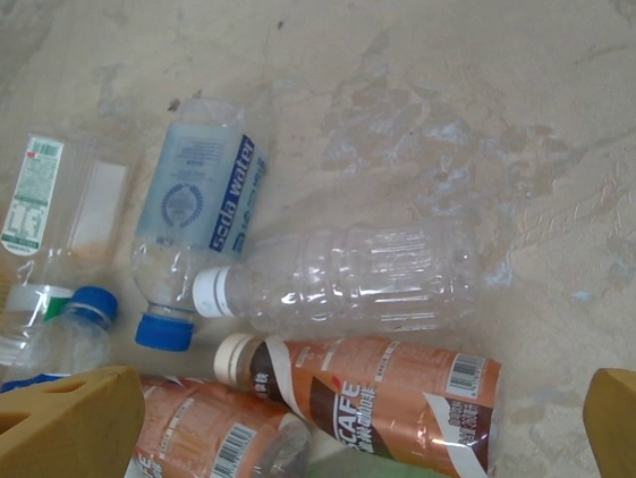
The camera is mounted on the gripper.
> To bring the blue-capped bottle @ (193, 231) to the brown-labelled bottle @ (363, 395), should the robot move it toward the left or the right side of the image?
Right.
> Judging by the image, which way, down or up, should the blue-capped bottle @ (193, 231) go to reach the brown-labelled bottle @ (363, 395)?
Down.
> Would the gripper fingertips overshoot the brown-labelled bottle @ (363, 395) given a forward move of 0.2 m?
Yes.
